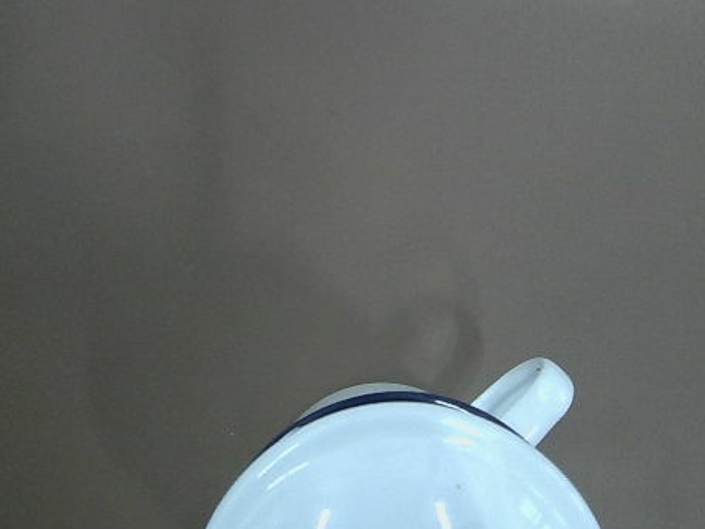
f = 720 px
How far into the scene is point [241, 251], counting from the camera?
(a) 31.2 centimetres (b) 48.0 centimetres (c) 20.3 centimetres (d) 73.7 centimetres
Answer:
(a) 31.2 centimetres
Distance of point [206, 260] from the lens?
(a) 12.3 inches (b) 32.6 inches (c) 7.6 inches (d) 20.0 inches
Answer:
(a) 12.3 inches
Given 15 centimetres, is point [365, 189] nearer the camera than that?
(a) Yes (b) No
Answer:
(b) No
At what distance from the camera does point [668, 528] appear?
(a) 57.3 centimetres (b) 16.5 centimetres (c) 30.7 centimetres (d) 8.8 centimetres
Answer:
(c) 30.7 centimetres
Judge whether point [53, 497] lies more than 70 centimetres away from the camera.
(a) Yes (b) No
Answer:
(b) No
